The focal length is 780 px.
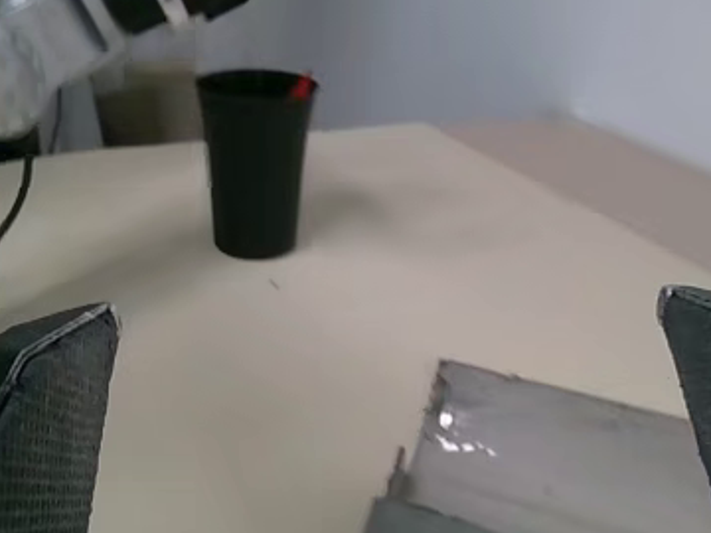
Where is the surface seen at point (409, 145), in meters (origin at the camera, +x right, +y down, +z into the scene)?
(0.057, -0.129, 0.839)

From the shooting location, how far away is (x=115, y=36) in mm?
424

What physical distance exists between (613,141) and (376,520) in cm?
64.1

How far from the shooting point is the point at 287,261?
0.551 metres

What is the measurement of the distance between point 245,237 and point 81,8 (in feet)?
0.611

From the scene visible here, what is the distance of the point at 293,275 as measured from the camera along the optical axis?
0.533 metres

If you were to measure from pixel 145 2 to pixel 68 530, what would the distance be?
389 mm

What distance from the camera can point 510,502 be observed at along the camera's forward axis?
344mm

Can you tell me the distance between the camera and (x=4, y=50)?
15.19 inches

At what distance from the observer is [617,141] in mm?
836

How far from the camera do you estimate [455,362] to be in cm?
43.9

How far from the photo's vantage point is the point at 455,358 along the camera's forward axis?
1.459 ft

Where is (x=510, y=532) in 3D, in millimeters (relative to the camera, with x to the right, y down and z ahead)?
(65, 112, 328)

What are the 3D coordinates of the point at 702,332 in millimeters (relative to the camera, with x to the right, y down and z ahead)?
(41, 8, 94)

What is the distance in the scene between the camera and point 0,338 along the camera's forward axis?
0.081 metres
